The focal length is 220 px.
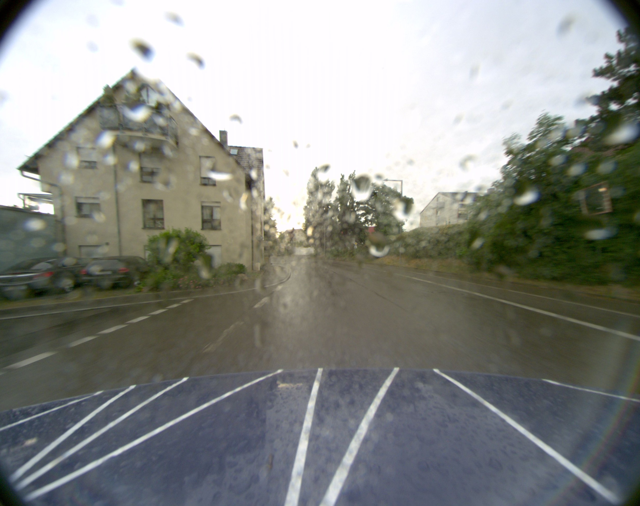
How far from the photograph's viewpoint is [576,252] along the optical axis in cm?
774

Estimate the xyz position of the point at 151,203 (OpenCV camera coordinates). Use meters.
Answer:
(-10.44, -3.16, 13.82)

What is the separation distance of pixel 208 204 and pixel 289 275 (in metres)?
6.99

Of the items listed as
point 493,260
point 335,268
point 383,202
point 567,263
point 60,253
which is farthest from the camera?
point 383,202

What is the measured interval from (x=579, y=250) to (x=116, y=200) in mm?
21407

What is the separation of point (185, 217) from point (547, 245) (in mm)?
17658

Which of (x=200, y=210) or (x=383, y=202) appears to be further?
(x=383, y=202)

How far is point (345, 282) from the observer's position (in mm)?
12443

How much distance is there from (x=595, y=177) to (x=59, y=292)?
19765 millimetres

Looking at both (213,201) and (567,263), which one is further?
(213,201)

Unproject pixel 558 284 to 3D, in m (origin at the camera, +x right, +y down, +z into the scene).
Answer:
(8.66, 1.04, 8.20)

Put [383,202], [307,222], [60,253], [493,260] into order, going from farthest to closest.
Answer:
[307,222]
[383,202]
[60,253]
[493,260]

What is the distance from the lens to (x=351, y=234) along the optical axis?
46.5 metres

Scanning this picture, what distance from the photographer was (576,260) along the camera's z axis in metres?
7.34

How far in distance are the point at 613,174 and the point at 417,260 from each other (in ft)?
46.4

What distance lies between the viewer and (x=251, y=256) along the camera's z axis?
17.3m

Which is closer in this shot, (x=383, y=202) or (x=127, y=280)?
(x=127, y=280)

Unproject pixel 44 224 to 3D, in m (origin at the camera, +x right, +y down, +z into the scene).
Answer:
(-14.43, -1.59, 11.74)

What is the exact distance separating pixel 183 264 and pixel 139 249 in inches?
203

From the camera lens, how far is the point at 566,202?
25.7ft

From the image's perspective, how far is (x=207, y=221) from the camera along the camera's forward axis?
14208 millimetres

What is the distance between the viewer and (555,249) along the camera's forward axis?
8.46 metres

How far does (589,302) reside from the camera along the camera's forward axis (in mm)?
6648
